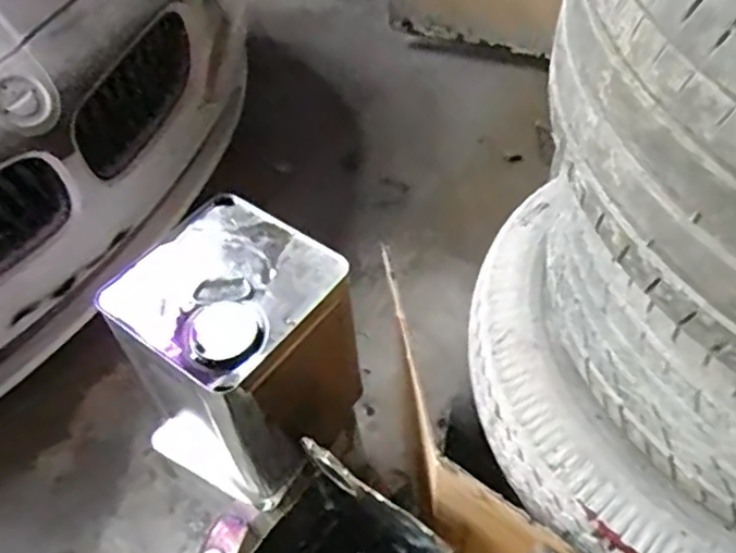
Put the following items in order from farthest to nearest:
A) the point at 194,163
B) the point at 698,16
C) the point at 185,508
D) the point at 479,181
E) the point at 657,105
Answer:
the point at 479,181
the point at 194,163
the point at 185,508
the point at 657,105
the point at 698,16

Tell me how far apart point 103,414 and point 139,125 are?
607 millimetres

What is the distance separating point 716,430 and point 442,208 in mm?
1278

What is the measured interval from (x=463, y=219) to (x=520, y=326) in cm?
103.6

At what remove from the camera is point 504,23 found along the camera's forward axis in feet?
6.899

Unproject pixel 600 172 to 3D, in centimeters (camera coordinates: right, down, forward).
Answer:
(17.0, -7.6, 51.0)

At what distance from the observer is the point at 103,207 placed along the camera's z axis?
126.5cm

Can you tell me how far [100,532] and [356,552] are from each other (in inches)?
20.00

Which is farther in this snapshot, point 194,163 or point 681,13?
point 194,163

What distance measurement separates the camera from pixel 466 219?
179.8 cm

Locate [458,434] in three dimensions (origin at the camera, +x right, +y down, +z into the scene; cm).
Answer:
(15.3, 26.6, 117.4)

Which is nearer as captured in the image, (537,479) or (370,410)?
(537,479)

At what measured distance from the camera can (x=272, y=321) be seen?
843 mm

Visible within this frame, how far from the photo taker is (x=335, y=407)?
1.082 meters

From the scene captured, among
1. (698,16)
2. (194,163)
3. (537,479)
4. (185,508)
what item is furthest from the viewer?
(194,163)

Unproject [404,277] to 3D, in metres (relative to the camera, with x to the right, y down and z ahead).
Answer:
(0.091, 0.001, 1.743)

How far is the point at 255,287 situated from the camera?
2.856 feet

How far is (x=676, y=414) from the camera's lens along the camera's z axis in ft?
1.999

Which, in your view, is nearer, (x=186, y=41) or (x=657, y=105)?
(x=657, y=105)

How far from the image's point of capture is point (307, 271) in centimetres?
88.7

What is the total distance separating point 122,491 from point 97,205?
0.613 meters

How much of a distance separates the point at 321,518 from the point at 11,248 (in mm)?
678

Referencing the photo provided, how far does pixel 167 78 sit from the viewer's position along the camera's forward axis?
52.33 inches
